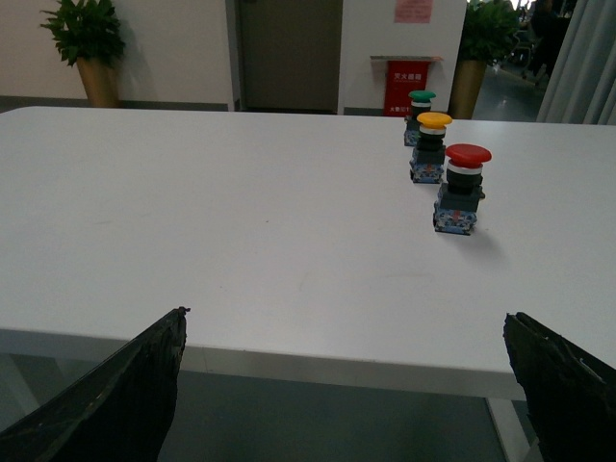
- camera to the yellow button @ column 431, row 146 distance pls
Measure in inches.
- From where the picture was taken, the yellow button @ column 431, row 146 is about 17.1 in away.
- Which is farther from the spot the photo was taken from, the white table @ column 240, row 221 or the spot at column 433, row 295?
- Between the white table @ column 240, row 221 and the spot at column 433, row 295, the greater distance from the camera belongs to the white table @ column 240, row 221.
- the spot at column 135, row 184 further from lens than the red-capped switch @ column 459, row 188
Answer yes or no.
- yes
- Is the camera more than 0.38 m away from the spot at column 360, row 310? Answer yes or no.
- no
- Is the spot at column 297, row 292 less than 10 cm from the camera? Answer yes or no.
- no
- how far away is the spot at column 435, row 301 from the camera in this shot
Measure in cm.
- The z-distance from the camera to the spot at column 435, row 301 is 27.8 cm.
